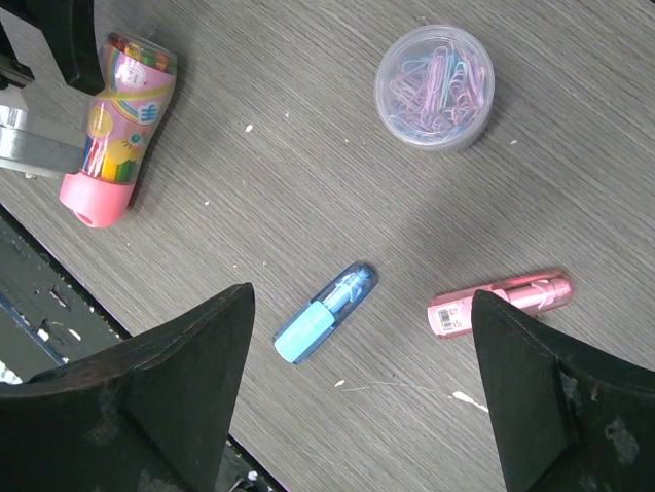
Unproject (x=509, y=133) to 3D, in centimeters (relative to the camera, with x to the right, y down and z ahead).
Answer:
(10.8, -6.7, 25.4)

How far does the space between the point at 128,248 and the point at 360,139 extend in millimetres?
202

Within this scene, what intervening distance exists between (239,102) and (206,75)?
0.03 m

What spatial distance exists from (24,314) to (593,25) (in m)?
0.47

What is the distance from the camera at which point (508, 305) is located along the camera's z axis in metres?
0.12

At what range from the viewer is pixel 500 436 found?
0.11m

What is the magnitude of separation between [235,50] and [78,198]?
0.15 metres

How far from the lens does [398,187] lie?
0.28 m

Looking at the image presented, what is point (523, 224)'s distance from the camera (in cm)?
25.7

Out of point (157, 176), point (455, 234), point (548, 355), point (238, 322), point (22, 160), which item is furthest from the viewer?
point (157, 176)

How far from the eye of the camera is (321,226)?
11.86 inches

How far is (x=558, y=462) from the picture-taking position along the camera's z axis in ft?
0.26

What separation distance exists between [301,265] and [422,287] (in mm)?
84

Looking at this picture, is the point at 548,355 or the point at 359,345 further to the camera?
the point at 359,345

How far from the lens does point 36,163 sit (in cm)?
23.1

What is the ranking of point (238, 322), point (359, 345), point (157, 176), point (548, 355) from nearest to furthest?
1. point (548, 355)
2. point (238, 322)
3. point (359, 345)
4. point (157, 176)

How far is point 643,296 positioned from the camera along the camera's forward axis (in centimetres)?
23.9

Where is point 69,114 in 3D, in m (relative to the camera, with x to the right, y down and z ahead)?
(-0.199, -0.101, 0.361)

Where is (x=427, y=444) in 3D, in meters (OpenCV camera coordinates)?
(0.067, 0.133, 0.293)

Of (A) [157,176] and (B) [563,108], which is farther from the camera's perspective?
(A) [157,176]

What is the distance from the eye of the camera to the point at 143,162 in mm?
344

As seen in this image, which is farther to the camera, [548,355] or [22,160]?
[22,160]

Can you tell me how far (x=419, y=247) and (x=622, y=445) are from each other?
225 millimetres
